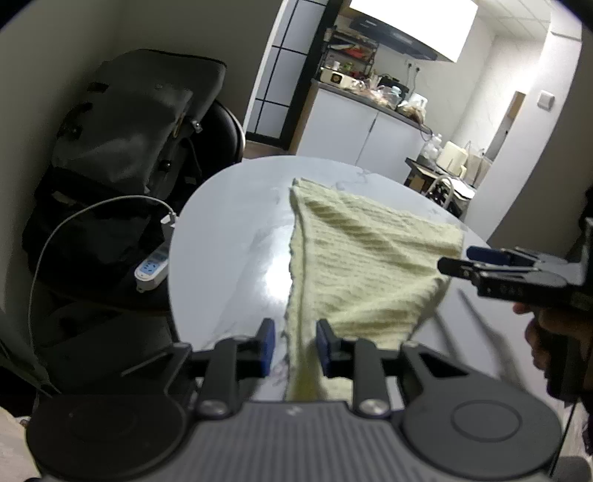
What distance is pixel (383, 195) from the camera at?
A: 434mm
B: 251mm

A: 434mm

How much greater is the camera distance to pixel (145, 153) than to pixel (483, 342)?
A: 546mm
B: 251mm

B: 251mm

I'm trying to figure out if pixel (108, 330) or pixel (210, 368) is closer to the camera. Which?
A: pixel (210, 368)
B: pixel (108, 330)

A: pixel (210, 368)

